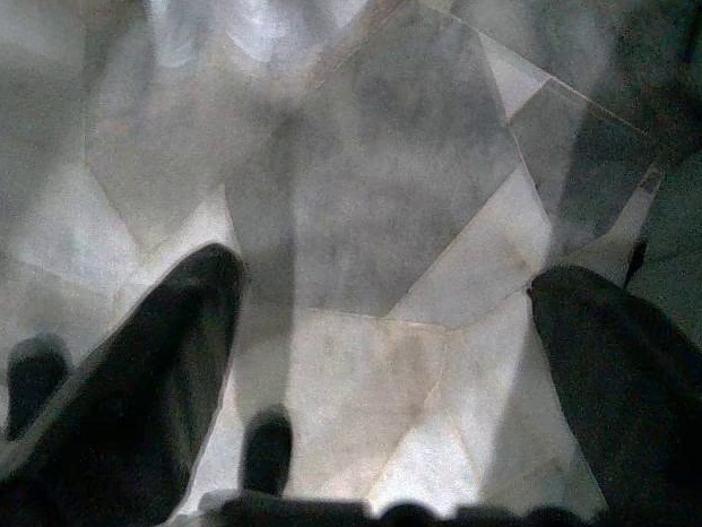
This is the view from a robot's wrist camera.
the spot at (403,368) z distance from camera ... 659 mm
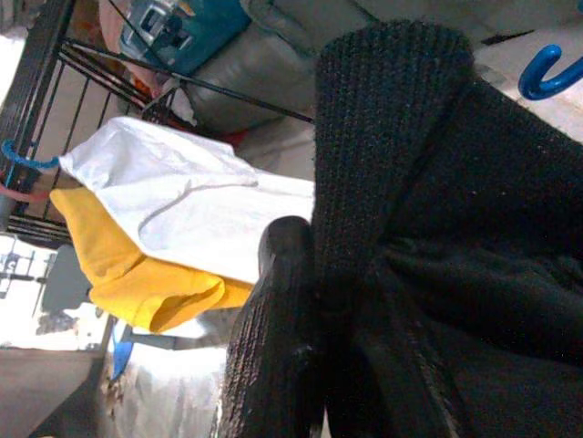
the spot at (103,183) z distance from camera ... 486 mm
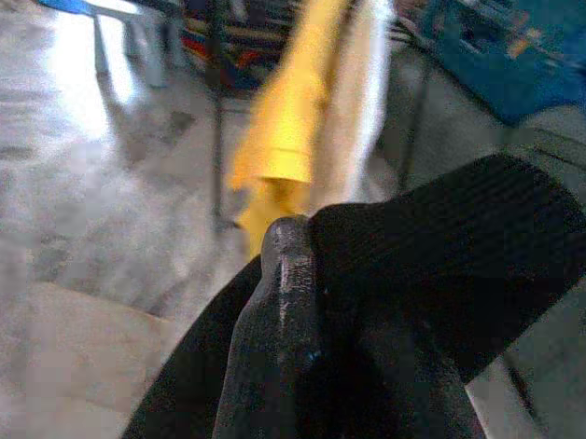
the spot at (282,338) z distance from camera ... 56 mm
